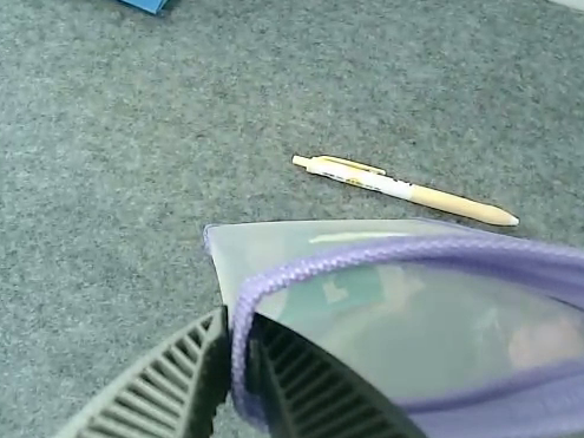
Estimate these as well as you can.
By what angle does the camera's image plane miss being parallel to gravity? ~63 degrees.
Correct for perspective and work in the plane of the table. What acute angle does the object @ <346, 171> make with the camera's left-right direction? ~15 degrees.
